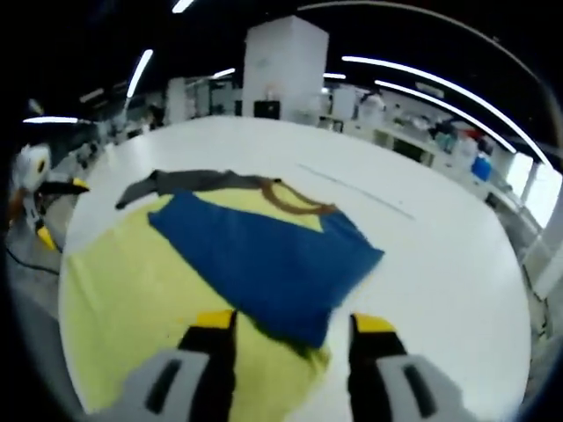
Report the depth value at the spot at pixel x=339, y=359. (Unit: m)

About 0.12 m from the camera.

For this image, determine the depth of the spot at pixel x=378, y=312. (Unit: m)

Close to 0.16 m.

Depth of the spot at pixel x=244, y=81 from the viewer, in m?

The depth is 1.98 m.

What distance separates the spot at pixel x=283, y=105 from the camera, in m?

Approximately 2.04 m.

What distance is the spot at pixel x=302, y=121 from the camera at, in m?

I'd estimate 2.36 m.

